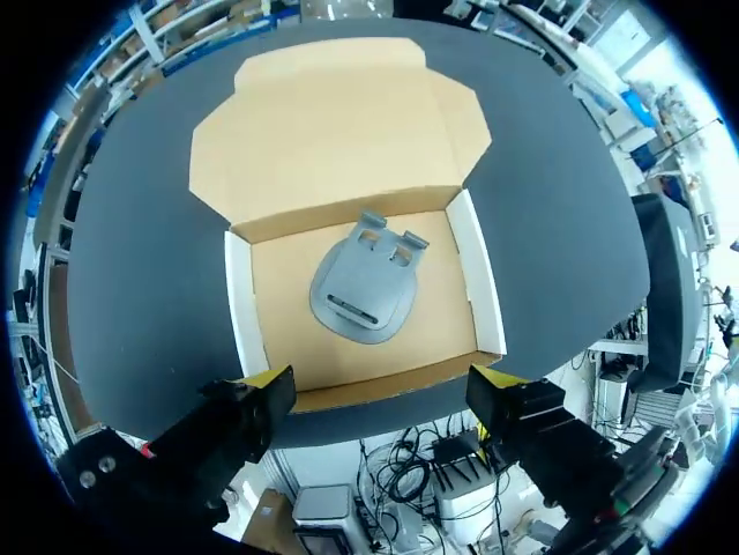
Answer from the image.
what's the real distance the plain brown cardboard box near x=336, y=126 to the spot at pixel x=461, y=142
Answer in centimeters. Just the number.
11.1
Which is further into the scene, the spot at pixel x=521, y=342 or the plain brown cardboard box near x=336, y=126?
spot at pixel x=521, y=342
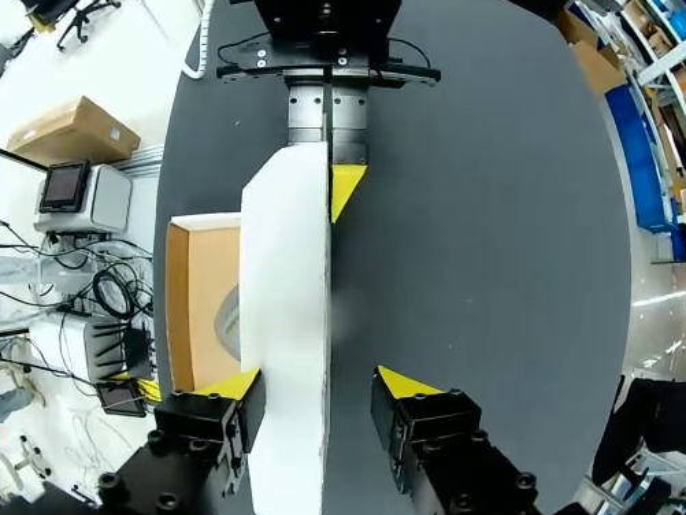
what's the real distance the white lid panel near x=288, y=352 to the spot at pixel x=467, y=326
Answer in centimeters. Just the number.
22.6
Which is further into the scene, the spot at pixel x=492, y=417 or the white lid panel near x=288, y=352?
spot at pixel x=492, y=417
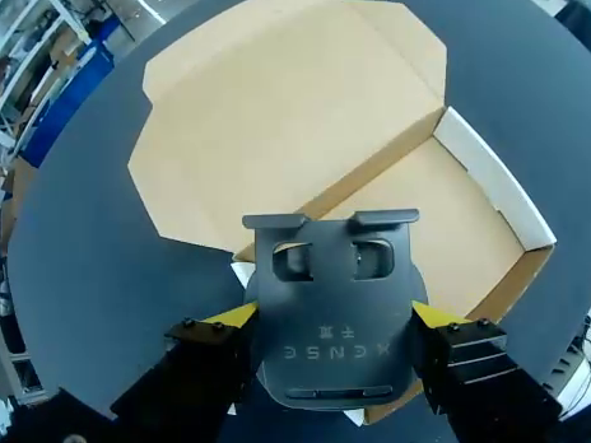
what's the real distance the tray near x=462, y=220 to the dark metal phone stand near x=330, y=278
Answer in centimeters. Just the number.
15.6
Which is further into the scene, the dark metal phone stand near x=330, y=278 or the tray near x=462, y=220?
tray
